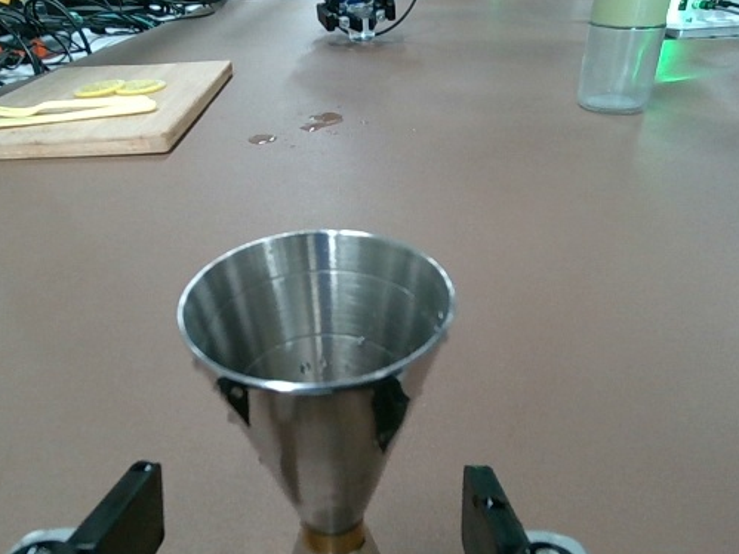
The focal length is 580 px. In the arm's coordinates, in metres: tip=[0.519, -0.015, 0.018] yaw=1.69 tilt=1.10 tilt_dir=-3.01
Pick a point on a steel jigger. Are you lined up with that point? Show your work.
Steel jigger: pixel (317, 328)
Spot straight below the gripper: (323, 547)
Error right in the picture ≈ 0.007 m
Error up in the picture ≈ -0.011 m, after correcting for the viewing angle (in raw pixels, the point is above the landing spot)
Picture right, in the arm's axes = (cos(yaw), sin(yaw)) = (cos(1.69), sin(1.69)) = (-0.119, 0.993)
Picture up, in the arm's axes = (-sin(yaw), cos(yaw)) = (-0.993, -0.119)
Move = error right · picture right + error up · picture up = 0.007 · (-0.119, 0.993) + (-0.011) · (-0.993, -0.119) = (0.010, 0.008) m
New position = tip + move = (0.519, -0.015) + (0.010, 0.008) = (0.529, -0.007) m
Distance to move = √(0.010² + 0.008²) = 0.013 m
Lined up (within 0.02 m)? 0.013 < 0.02, so yes
